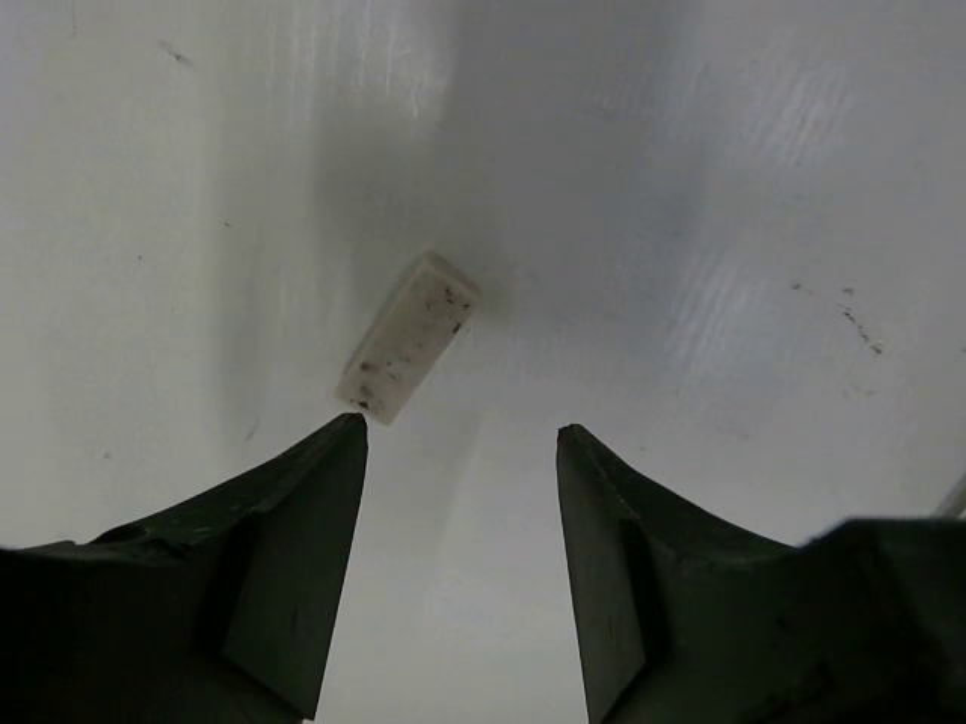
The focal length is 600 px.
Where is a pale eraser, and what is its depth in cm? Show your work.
Pixel: (433, 300)
Edge pixels: (376, 318), (437, 359)
Apparent span = √((437 - 376)² + (359 - 318)²) = 73 px
Physical span ≈ 2.2 cm
Depth = focal length · physical span / apparent span = 600 · 2.2 / 73 = 18.1 cm
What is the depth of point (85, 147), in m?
0.164
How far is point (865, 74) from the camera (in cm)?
14.9
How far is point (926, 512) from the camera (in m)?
0.213
